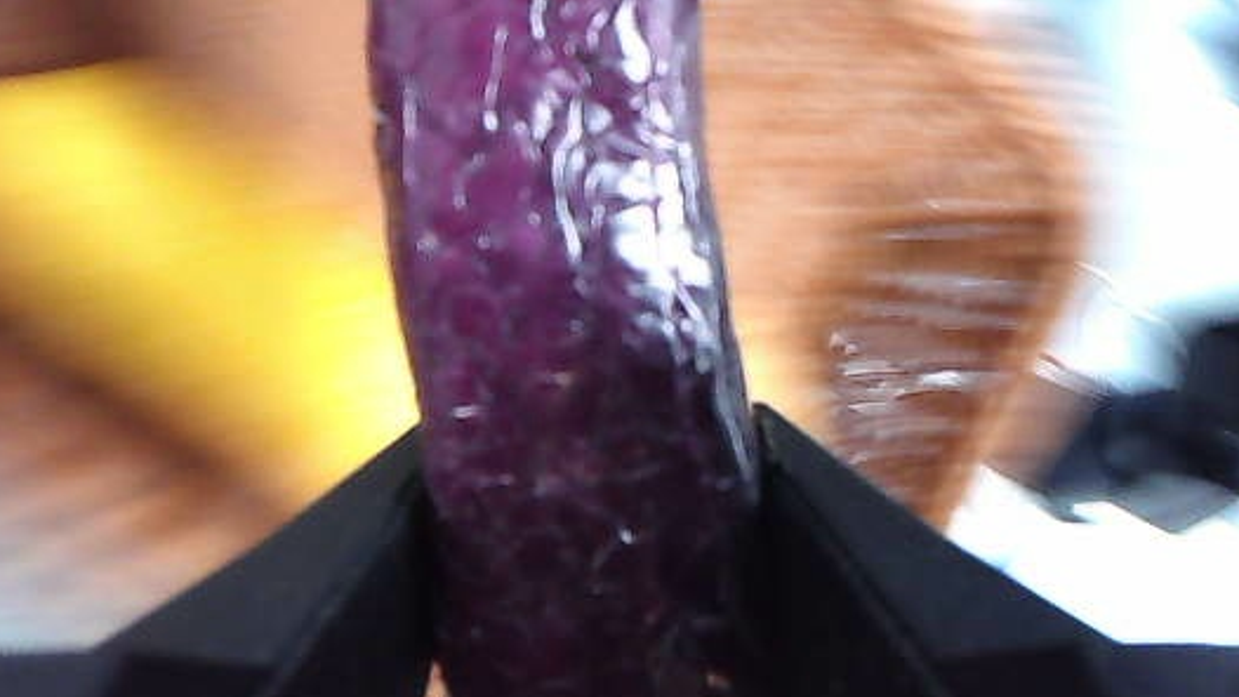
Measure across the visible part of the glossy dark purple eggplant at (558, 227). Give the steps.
Physical size ≈ 3.1 cm
Opposite edges: (392, 250), (712, 206)
Size in pixels = √((712 − 392)² + (250 − 206)²) = 323 px
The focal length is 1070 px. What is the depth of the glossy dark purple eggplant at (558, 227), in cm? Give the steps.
Distance from the camera = focal length × physical size / size in pixels = 1070 × 3.1 / 323 = 10.3 cm
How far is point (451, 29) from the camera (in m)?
0.101
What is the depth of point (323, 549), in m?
0.094
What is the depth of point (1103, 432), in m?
0.484
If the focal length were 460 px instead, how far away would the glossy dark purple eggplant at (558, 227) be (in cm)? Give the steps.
Distance from the camera = focal length × physical size / size in pixels = 460 × 3.1 / 323 = 4.4 cm
